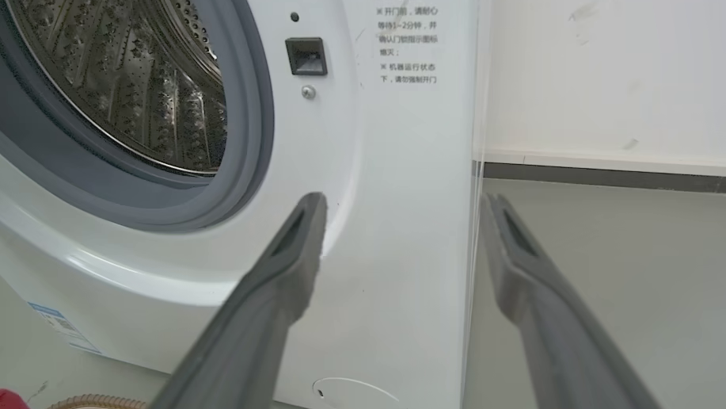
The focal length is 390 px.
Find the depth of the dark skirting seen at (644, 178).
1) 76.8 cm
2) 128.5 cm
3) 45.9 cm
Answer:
1
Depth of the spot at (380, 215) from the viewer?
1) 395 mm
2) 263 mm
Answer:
2
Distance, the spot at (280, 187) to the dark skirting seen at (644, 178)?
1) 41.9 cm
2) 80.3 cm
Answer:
2
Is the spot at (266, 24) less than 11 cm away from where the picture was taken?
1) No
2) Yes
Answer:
1
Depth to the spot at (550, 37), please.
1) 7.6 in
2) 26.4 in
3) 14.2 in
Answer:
2
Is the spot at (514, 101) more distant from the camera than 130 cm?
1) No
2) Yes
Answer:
1
